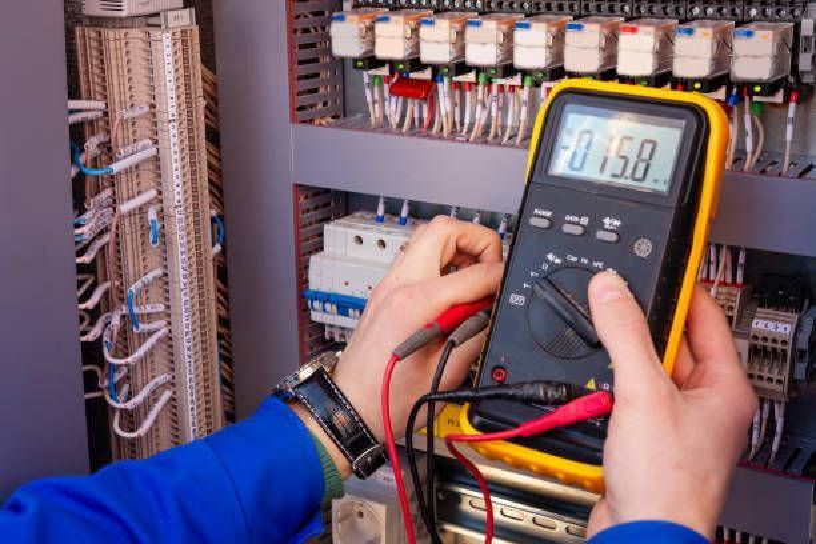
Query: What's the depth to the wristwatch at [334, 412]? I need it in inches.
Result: 30.9 in
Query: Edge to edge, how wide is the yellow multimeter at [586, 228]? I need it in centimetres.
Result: 8.5 cm
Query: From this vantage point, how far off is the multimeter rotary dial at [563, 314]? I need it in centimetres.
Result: 75.1 cm
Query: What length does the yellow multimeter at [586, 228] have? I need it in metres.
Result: 0.183 m
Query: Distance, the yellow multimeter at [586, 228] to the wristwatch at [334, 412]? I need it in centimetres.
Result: 14.8 cm
